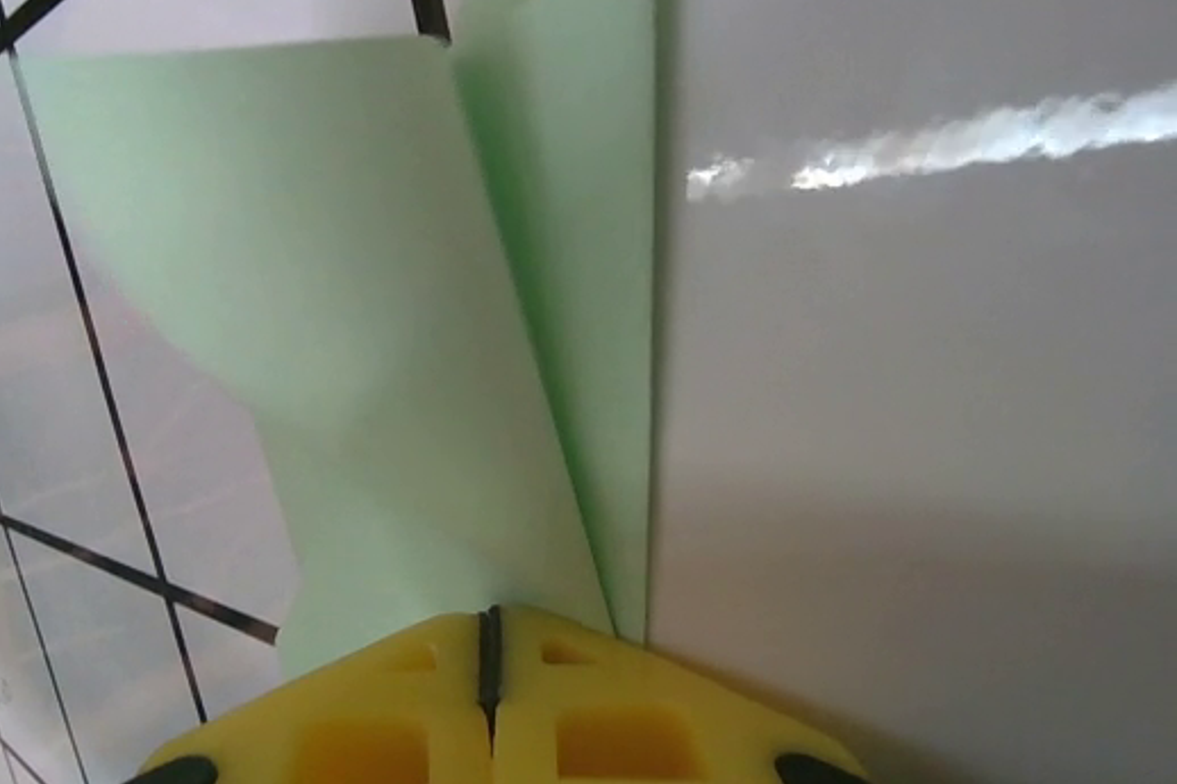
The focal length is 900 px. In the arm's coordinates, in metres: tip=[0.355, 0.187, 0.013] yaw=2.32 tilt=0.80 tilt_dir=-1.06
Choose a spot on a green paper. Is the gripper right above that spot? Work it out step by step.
Green paper: at (360, 276)
Spot straight below the gripper: (512, 647)
Error right in the image ≈ -0.005 m
Error up in the image ≈ 0.042 m
Image right, in the arm's axes = (cos(yaw), sin(yaw)) = (cos(2.32), sin(2.32)) = (-0.681, 0.732)
Image up, in the arm's axes = (-sin(yaw), cos(yaw)) = (-0.732, -0.681)
Move = error right × image right + error up × image up = -0.005 × (-0.681, 0.732) + 0.042 × (-0.732, -0.681) = (-0.027, -0.032) m
Target = tip + move = (0.355, 0.187) + (-0.027, -0.032) = (0.328, 0.155) m
Distance to move = √((-0.027)² + (-0.032)²) = 0.042 m
Lined up (within 0.02 m)? 0.042 ≥ 0.02, so no
